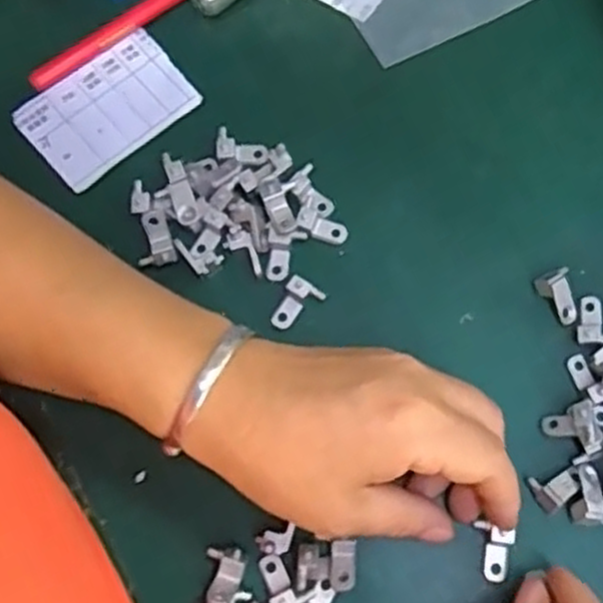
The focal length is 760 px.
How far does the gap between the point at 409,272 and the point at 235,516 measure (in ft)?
0.43

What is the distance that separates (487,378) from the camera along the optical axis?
0.34m

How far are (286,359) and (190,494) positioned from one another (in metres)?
0.09

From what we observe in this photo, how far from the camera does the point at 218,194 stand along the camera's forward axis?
14.10 inches

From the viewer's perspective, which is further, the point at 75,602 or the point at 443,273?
the point at 443,273

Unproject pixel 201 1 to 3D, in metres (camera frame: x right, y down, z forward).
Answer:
(-0.049, -0.150, 0.382)

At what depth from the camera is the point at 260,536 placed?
0.32m

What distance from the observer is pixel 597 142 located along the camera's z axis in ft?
1.18

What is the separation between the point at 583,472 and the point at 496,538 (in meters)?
0.05

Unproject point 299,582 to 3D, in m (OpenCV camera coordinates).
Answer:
(0.000, 0.111, 0.308)

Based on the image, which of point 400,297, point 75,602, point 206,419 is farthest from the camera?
point 400,297

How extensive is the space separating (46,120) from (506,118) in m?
0.23

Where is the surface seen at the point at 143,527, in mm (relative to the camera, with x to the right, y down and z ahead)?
(-65, 95, 334)

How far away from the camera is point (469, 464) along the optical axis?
0.890ft

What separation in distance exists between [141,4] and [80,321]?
0.641ft

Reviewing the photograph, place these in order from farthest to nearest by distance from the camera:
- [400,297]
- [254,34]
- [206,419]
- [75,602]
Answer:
1. [254,34]
2. [400,297]
3. [206,419]
4. [75,602]

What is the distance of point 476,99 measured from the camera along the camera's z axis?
373 millimetres

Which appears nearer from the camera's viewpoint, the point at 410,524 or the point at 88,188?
the point at 410,524

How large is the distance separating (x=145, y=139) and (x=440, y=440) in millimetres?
210

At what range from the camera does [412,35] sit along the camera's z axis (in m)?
0.38

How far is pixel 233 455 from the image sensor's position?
0.27m

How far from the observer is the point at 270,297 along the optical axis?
0.35 meters

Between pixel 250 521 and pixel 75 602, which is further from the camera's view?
pixel 250 521
